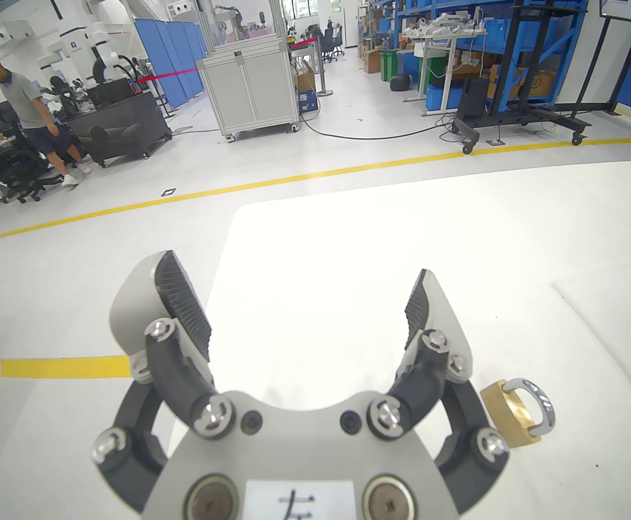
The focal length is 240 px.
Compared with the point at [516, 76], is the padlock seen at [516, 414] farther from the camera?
No.

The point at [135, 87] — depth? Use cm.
298

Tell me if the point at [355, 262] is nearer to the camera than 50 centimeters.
Yes.

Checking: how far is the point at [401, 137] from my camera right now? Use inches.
90

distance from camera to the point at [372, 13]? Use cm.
522

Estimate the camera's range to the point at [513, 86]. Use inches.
82

